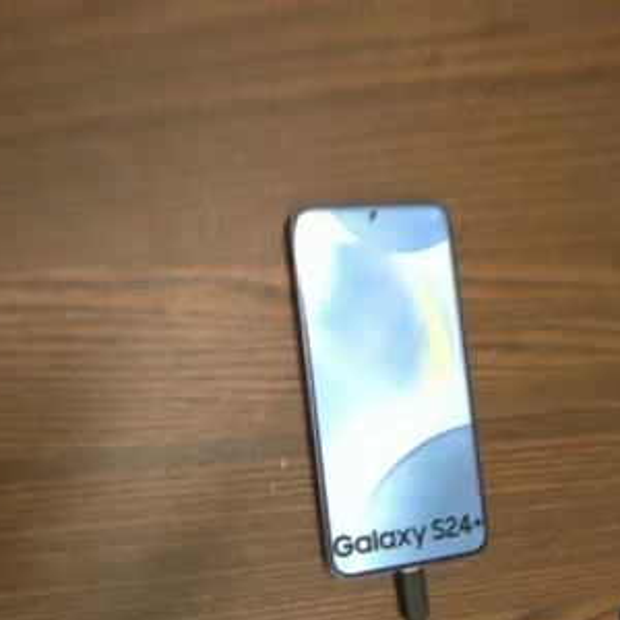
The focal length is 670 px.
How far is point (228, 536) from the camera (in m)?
0.278
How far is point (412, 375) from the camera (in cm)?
29.5
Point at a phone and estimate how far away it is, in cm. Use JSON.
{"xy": [373, 251], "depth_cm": 29.4}
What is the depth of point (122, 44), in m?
0.280
